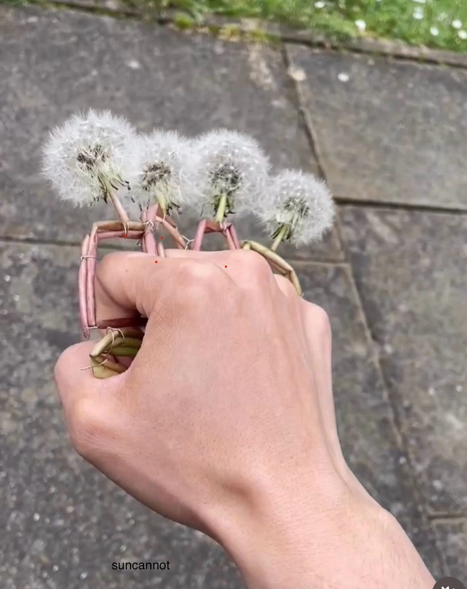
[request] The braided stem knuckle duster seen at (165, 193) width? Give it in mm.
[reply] 130 millimetres
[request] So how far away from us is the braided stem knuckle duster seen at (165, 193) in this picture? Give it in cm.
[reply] 49.0 centimetres
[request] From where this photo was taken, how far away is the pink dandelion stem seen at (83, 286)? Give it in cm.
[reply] 43.1 centimetres
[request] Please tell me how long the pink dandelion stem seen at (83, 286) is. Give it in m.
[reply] 0.043 metres
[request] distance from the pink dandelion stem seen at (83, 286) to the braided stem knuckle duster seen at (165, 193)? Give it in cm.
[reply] 8.0 centimetres
